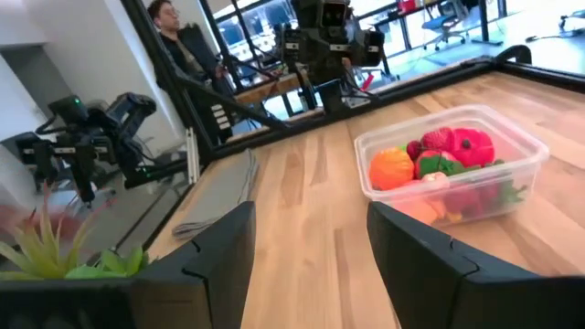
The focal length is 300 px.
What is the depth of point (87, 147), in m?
0.634
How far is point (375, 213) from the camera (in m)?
0.099
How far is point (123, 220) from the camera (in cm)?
68.0
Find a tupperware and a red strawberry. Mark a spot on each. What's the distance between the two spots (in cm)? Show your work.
Tupperware: pixel (521, 150), depth ≈ 29.9 cm
Red strawberry: pixel (437, 140), depth ≈ 35.7 cm
Difference across the image ≈ 5.9 cm
Depth difference = 35.7 − 29.9 = 5.8 cm
Straight-line distance = √(difference across the image² + depth difference²) = √(5.9² + 5.8²) = 8.3 cm
